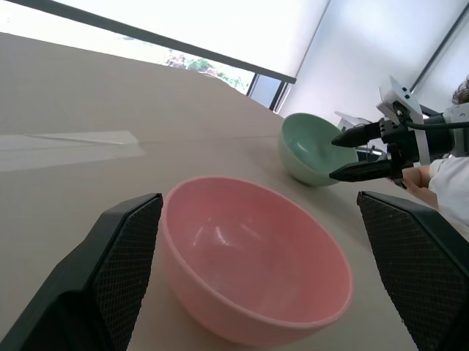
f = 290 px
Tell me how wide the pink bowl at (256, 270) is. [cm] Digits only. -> 13.0
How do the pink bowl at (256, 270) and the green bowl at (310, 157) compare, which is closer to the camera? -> pink bowl
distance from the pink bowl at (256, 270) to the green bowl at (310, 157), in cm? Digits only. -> 29.7
